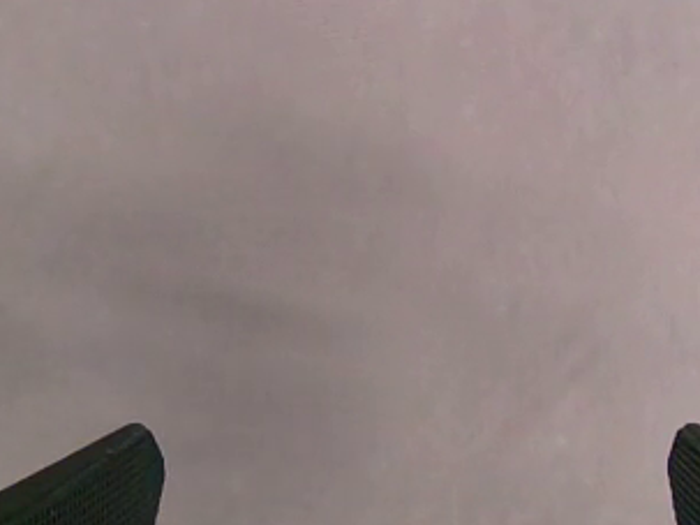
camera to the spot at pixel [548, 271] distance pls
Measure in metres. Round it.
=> 0.23
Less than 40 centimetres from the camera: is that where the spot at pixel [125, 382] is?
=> Yes.
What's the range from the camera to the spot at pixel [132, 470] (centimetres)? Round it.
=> 14
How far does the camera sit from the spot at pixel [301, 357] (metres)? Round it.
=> 0.22
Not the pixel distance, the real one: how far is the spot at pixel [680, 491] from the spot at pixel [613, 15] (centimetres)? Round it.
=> 13
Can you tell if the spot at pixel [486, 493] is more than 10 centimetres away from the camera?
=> Yes.
